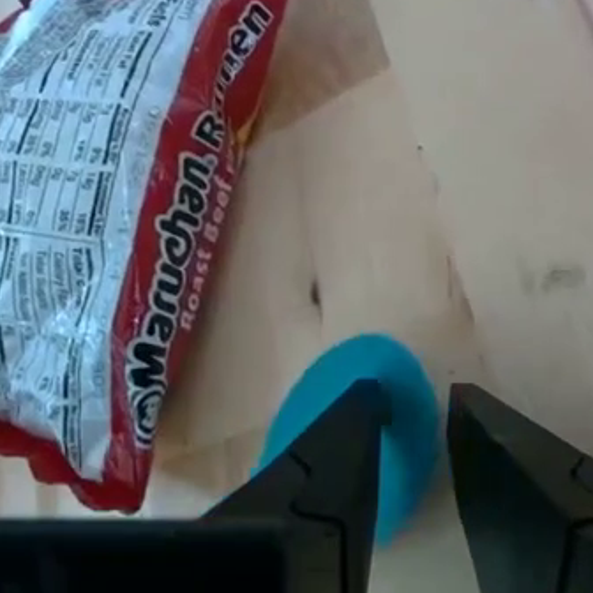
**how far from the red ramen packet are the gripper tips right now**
~0.084 m

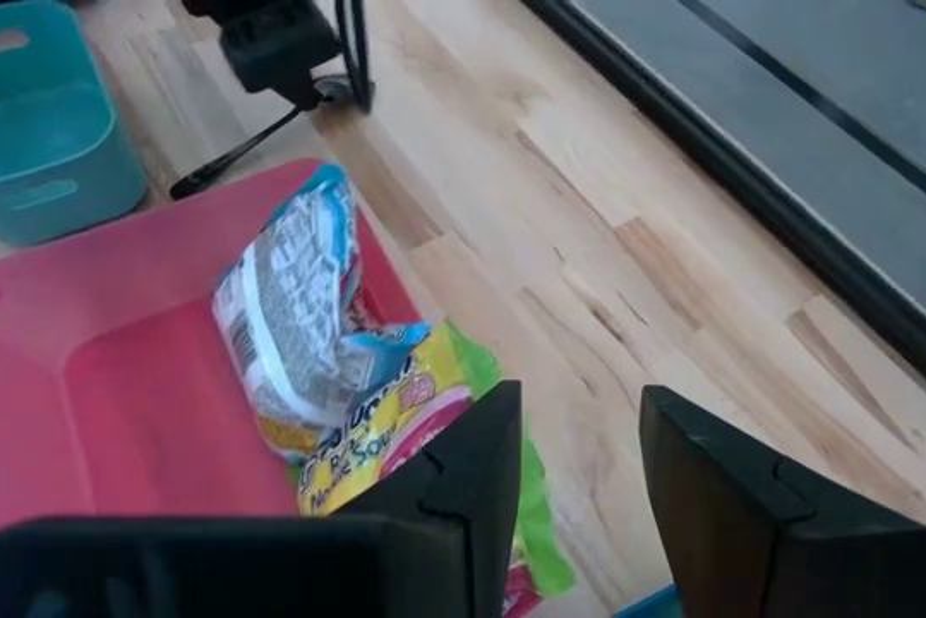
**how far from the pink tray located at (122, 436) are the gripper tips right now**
~0.291 m

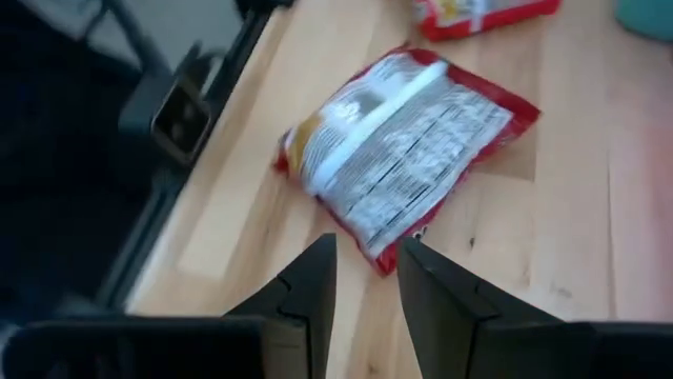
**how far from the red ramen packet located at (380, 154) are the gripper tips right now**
~0.092 m

